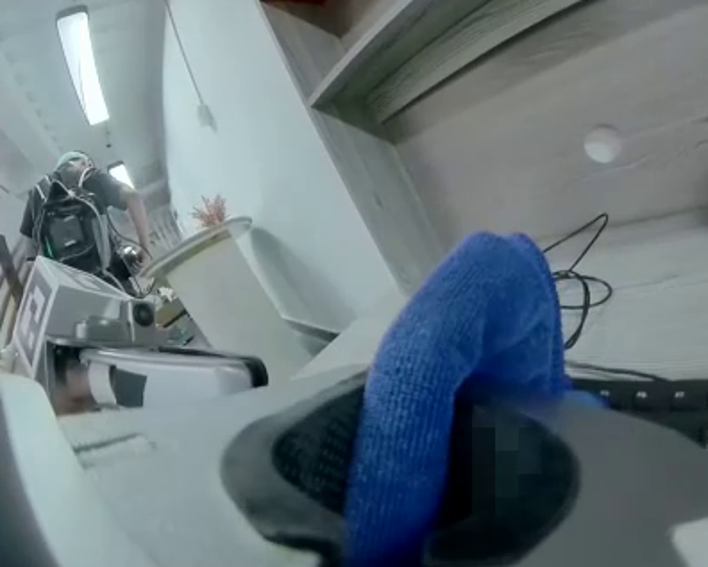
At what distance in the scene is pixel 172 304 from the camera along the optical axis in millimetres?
1420

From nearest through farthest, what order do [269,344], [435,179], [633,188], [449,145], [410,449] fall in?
1. [410,449]
2. [633,188]
3. [449,145]
4. [435,179]
5. [269,344]

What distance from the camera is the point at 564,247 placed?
0.928ft

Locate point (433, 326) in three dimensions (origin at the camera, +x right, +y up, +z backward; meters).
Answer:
(0.024, -0.014, -0.080)

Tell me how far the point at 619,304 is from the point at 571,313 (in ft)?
0.15

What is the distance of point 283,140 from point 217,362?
31.34 inches

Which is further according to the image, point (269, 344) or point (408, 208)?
point (269, 344)

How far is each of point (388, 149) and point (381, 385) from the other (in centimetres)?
43.8

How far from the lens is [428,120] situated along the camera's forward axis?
0.36 m

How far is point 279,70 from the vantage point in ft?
1.96

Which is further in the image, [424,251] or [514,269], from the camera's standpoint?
[424,251]

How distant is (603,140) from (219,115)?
136.4cm

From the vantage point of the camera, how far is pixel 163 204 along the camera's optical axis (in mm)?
3690

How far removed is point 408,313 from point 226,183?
1553 mm

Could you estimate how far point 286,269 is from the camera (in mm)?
1322

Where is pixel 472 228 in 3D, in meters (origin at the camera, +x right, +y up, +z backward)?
(0.201, 0.091, -0.419)

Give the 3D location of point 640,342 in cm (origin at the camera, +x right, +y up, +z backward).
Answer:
(20.3, -5.5, -13.1)

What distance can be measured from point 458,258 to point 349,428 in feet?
0.23

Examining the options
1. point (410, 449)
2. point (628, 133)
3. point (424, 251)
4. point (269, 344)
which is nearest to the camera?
point (410, 449)

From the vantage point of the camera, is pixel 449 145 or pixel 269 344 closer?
pixel 449 145

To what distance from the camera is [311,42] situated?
34.1 centimetres

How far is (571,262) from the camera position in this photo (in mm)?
252

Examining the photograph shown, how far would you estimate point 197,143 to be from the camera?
1.44 meters
